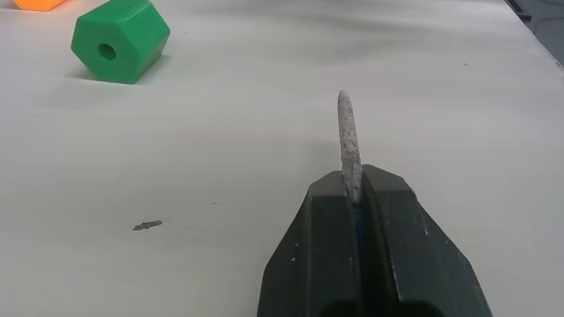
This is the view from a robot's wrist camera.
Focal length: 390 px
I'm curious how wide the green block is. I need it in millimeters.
Edge to edge, the green block spans 39 millimeters.
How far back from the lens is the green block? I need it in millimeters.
The estimated depth of the green block from the camera is 159 millimeters.
